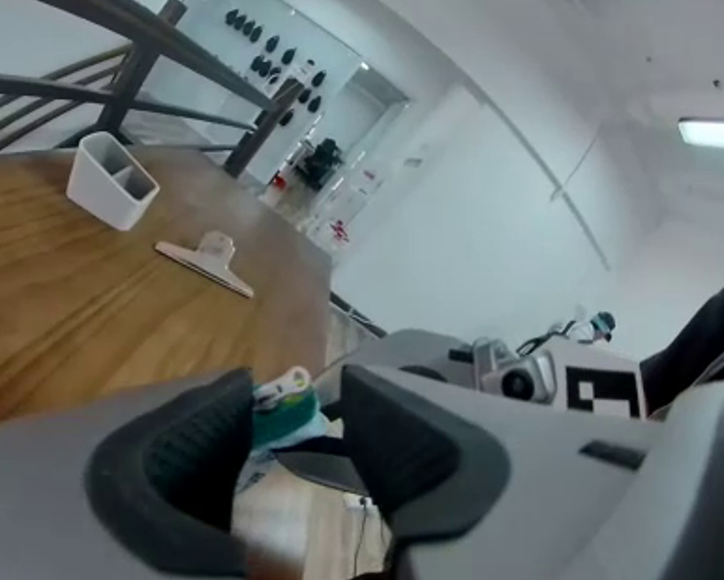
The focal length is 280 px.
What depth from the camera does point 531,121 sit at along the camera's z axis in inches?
78.70

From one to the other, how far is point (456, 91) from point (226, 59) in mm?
3218

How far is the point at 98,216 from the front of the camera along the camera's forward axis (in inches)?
10.99

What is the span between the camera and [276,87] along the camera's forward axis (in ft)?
10.303

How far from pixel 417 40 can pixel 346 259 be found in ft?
6.312

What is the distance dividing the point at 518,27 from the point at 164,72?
14.828ft

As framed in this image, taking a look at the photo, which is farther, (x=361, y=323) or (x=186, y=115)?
(x=361, y=323)

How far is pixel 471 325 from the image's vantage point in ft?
9.249

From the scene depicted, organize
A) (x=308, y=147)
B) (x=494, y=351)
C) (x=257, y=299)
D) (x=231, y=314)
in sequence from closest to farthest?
1. (x=494, y=351)
2. (x=231, y=314)
3. (x=257, y=299)
4. (x=308, y=147)

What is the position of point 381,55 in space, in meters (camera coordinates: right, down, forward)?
(0.422, -3.072, 3.016)

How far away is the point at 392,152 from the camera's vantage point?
3601 mm

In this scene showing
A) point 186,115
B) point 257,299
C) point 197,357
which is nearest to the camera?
point 197,357

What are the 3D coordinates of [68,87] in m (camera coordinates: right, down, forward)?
(-0.578, -0.389, 0.273)

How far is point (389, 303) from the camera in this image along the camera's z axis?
8.649ft

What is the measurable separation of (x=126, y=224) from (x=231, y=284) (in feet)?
0.629

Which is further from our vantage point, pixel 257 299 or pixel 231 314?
pixel 257 299

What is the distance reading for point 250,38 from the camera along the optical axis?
8.956 ft

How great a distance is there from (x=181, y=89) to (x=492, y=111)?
13.388 ft

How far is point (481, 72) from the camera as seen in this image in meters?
1.784

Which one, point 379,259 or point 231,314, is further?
point 379,259

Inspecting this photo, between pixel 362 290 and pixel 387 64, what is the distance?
3.047 metres

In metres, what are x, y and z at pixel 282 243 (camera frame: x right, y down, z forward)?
(-0.213, -0.124, 0.731)

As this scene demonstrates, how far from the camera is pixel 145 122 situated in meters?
2.133
